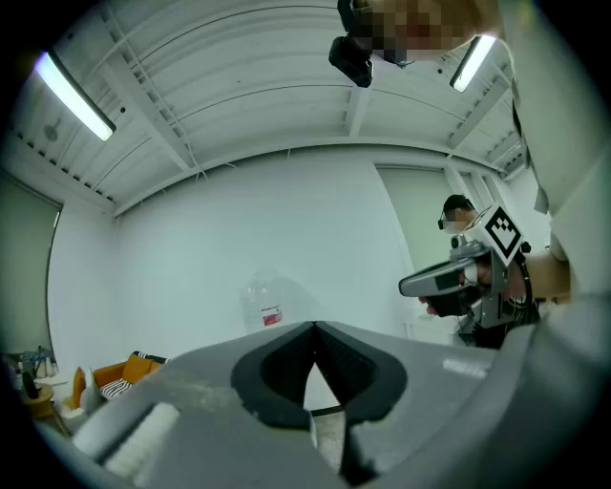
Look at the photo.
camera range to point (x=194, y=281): 1.15 meters
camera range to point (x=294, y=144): 1.29 meters
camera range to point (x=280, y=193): 1.34 meters
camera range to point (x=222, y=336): 1.04 meters
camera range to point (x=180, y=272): 1.16 meters
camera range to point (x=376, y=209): 1.31 meters
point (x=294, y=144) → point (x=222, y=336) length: 1.95 meters
